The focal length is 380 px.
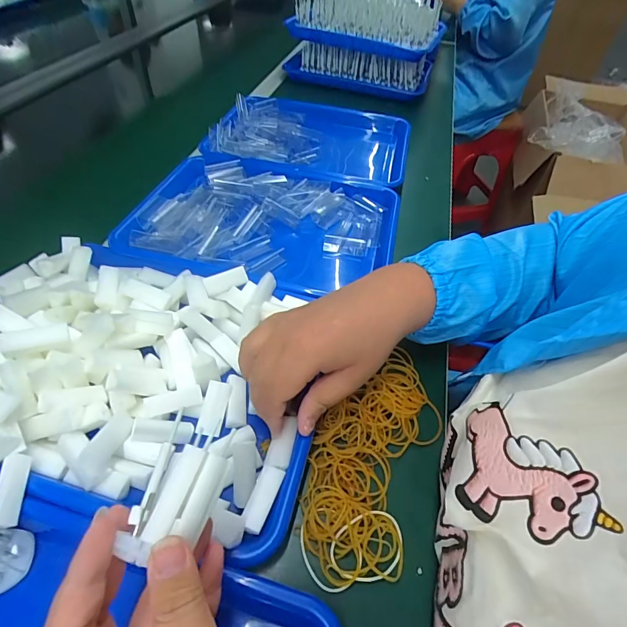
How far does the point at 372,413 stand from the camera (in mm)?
340

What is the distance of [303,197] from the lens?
540 mm

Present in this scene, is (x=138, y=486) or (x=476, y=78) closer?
(x=138, y=486)

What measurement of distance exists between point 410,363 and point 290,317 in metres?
0.150

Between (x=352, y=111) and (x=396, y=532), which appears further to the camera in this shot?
(x=352, y=111)

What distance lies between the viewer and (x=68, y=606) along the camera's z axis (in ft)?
0.511

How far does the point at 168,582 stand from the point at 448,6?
5.336 ft

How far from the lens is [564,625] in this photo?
6.65 inches

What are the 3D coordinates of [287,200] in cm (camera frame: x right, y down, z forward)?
(-3.6, -15.8, 53.0)

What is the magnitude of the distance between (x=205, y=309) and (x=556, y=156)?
135.7cm

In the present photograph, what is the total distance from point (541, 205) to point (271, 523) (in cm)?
109.5

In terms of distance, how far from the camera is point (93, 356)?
12.10 inches

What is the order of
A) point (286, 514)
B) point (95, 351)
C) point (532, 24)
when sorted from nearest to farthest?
1. point (286, 514)
2. point (95, 351)
3. point (532, 24)

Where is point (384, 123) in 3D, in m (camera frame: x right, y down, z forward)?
(0.137, -0.367, 0.731)

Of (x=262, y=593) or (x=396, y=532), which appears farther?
(x=396, y=532)

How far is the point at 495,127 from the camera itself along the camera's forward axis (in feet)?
4.837

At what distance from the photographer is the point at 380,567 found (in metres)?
0.276

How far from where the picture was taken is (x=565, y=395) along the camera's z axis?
0.193 meters

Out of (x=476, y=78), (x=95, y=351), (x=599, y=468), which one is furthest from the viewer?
(x=476, y=78)

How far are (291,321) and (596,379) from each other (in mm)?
194

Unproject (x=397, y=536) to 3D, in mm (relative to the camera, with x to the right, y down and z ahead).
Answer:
(64, 169, 286)

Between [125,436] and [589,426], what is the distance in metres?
0.309

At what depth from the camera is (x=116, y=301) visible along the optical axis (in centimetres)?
36.3
